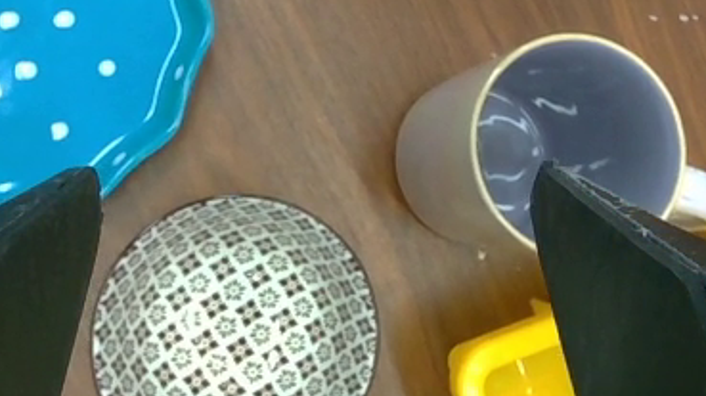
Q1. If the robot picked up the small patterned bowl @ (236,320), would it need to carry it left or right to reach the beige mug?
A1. right

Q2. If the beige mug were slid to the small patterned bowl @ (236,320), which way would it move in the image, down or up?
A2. down

